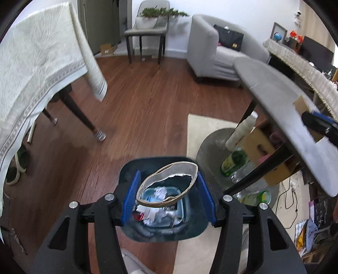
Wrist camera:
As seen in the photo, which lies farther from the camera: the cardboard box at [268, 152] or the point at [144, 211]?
point at [144, 211]

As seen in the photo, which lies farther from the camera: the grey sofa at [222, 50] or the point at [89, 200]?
grey sofa at [222, 50]

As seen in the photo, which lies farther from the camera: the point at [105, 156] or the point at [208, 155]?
point at [105, 156]

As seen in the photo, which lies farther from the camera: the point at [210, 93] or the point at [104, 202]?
point at [210, 93]

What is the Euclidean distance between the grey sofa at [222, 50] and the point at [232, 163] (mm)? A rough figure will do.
914

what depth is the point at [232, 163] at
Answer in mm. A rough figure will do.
409

